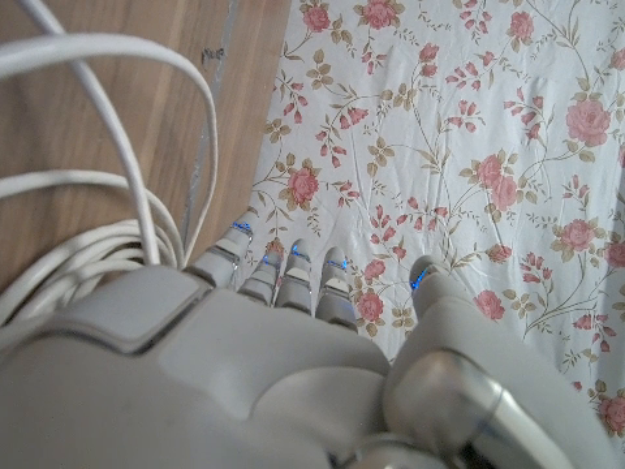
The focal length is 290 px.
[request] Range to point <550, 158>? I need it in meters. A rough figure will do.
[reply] Approx. 0.56 m.
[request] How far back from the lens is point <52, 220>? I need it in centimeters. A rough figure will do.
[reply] Approx. 11 cm.
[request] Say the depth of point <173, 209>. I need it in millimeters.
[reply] Approx. 217 mm.
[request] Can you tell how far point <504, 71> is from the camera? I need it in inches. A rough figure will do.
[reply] Approx. 22 in.
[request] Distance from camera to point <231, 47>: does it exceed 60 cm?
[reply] No.
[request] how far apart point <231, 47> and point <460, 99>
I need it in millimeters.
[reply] Approx. 462 mm.
